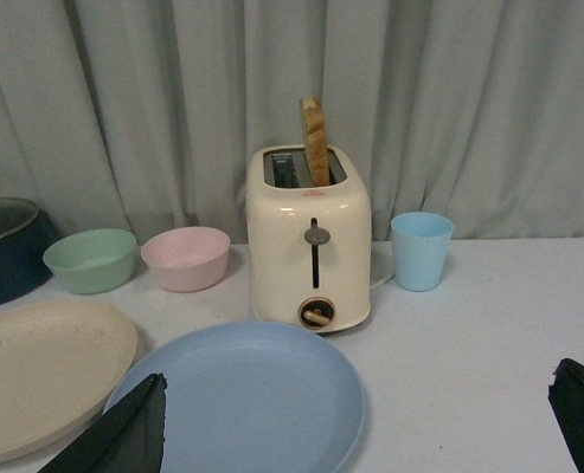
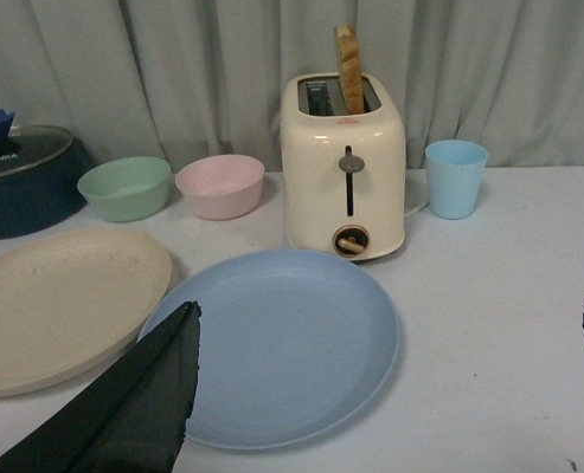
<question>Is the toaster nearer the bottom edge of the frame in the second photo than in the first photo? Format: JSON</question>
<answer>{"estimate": "no"}</answer>
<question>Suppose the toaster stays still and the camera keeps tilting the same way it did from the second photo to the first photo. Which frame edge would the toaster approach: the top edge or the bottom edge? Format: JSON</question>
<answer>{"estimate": "the bottom edge"}</answer>
